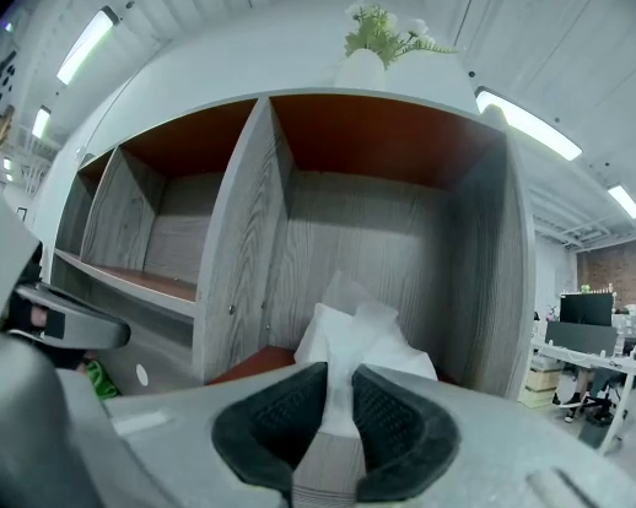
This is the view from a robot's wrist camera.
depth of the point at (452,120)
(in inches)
5.2 in.

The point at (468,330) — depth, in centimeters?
15.4 cm.

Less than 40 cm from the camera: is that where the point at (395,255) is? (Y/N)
Y.

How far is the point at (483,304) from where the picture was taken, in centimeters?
14.1 cm.

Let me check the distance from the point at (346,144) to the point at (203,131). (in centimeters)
19.1 cm.

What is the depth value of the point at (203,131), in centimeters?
21.3 cm.

